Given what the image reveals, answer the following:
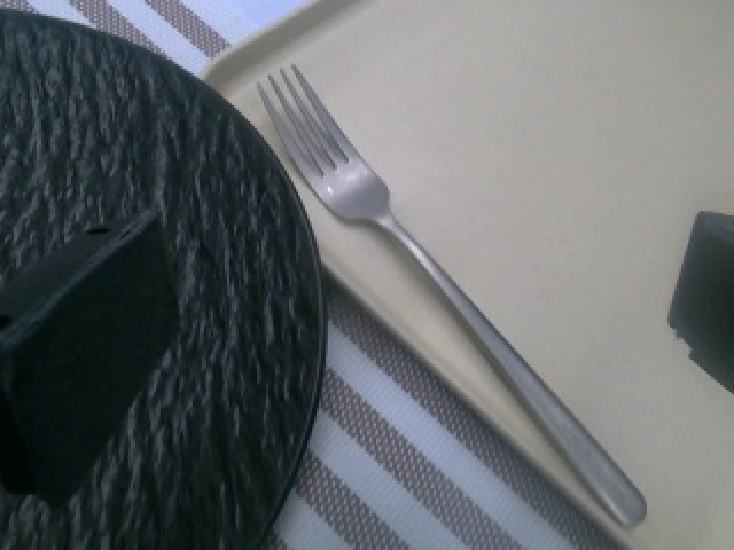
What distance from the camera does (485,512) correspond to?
15.5cm

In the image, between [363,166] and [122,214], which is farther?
[363,166]

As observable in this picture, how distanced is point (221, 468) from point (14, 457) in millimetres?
83

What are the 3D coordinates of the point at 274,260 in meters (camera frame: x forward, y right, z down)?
(0.157, -0.029, -0.005)

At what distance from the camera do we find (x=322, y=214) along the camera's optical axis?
0.599 ft

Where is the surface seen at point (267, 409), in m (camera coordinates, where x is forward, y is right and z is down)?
(0.141, -0.028, 0.038)

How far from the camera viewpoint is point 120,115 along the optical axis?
16.9cm

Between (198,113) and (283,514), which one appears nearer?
(283,514)

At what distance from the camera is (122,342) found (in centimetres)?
7.3

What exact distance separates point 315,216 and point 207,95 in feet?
0.177

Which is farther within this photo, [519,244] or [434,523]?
[519,244]

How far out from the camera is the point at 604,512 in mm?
154

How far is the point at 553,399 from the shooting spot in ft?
0.541

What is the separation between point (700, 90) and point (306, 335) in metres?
0.233

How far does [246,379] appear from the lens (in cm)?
14.5

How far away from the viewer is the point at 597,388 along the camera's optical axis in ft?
0.566

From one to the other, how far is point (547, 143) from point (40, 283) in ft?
0.642

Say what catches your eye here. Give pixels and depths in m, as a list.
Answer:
- plate (136, 136): 0.168 m
- fork (446, 299): 0.174 m
